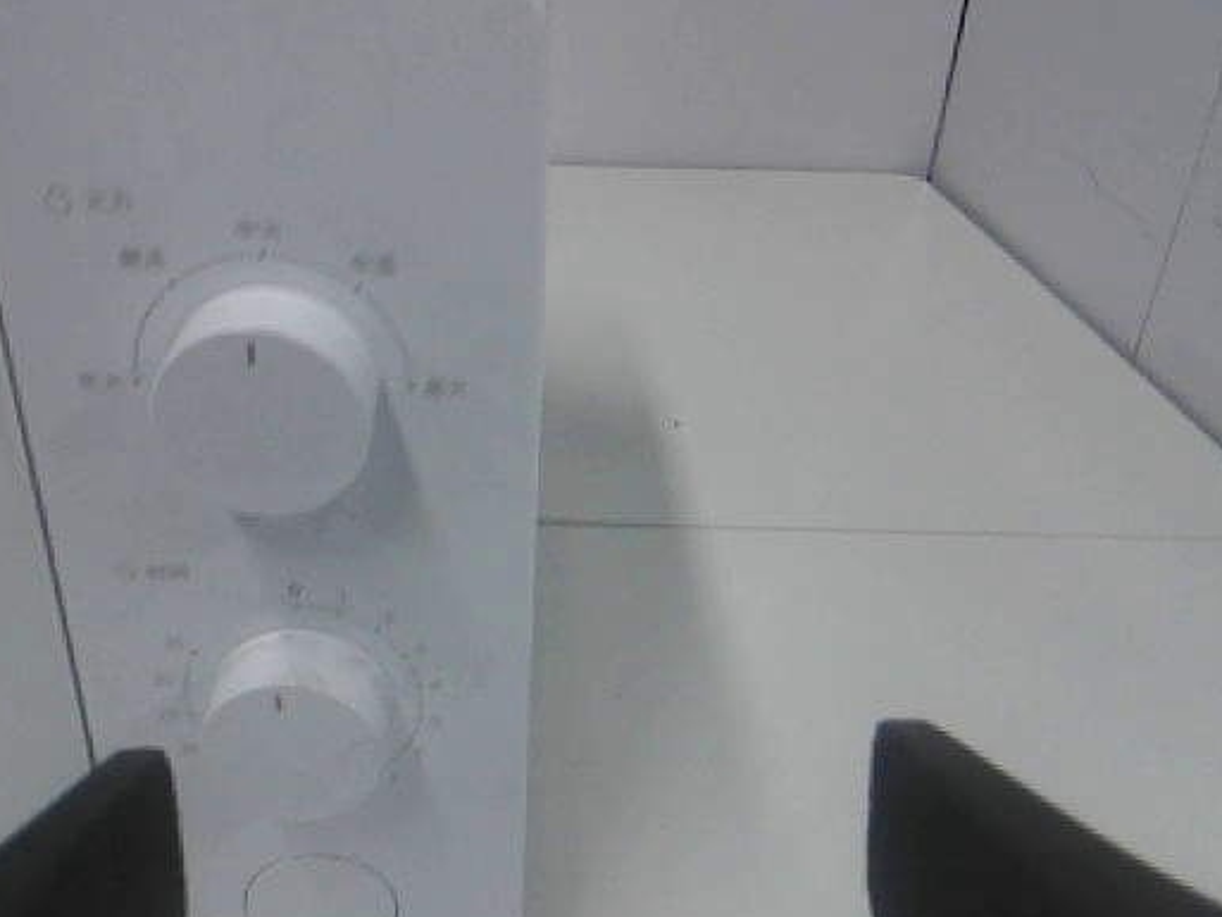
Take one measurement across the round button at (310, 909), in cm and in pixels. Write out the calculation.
True span: about 3.5 cm
Edges: (246, 909), (396, 909)
Span in the image = 396 - 246 = 150 px
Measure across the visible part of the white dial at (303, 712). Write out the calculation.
True span: about 3.8 cm
Edges: (295, 818), (310, 631)
Span in the image = sqrt((310 - 295)^2 + (818 - 631)^2) = 188 px
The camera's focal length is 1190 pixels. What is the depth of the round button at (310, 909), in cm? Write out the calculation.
Depth = focal length * true span / span in the image = 1190 * 3.5 / 150 = 27.8 cm
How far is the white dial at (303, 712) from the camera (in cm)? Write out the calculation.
Depth = focal length * true span / span in the image = 1190 * 3.8 / 188 = 24.1 cm
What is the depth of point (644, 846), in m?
0.355
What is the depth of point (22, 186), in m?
0.189
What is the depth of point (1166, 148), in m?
0.621
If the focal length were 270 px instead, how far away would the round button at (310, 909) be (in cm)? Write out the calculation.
Depth = focal length * true span / span in the image = 270 * 3.5 / 150 = 6.3 cm
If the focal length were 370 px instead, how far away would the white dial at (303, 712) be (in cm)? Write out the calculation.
Depth = focal length * true span / span in the image = 370 * 3.8 / 188 = 7.5 cm
